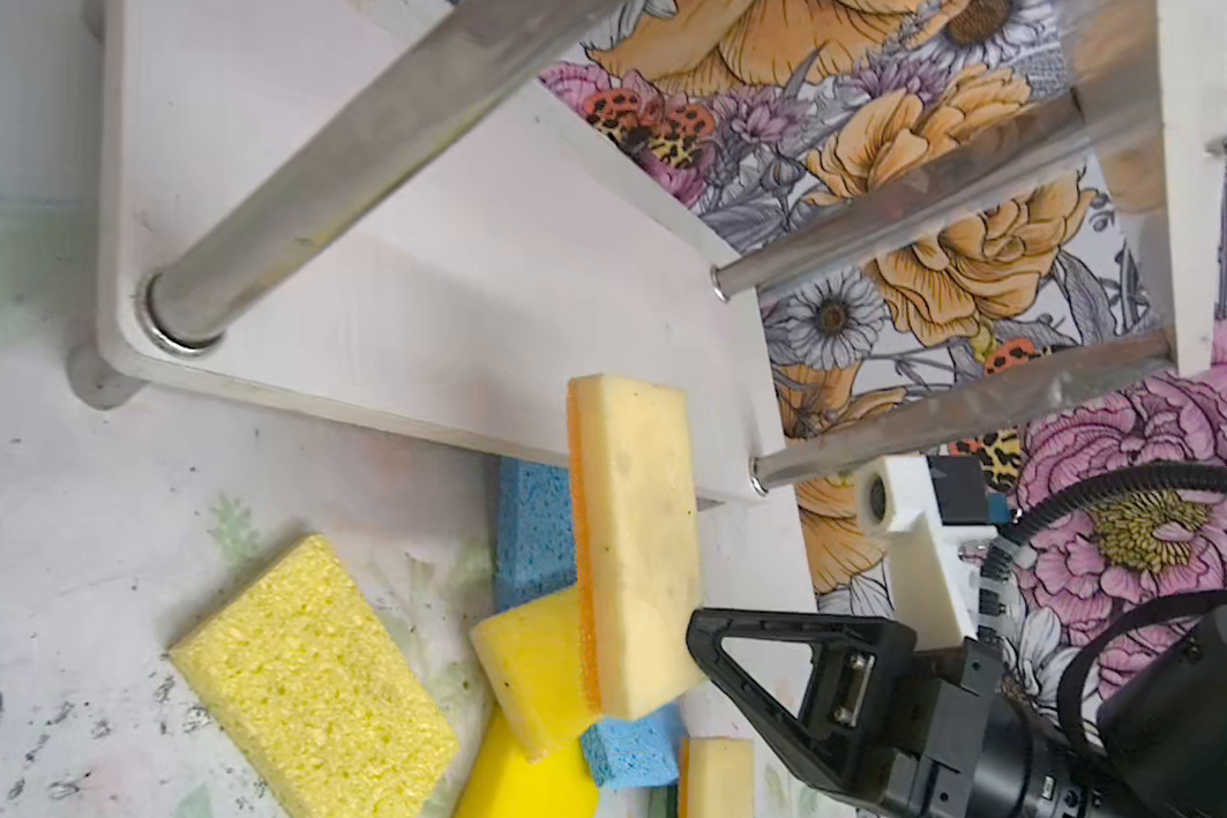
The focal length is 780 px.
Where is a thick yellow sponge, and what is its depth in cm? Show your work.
Pixel: (291, 665)
Endpoints: (259, 772), (405, 661)
Apparent span = sqrt((405 - 259)^2 + (772 - 661)^2) = 183 px
True span: about 7.5 cm
Distance = focal length * true span / apparent span = 780 * 7.5 / 183 = 32.0 cm
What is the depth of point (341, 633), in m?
0.34
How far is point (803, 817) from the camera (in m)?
0.68
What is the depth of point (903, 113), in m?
0.78
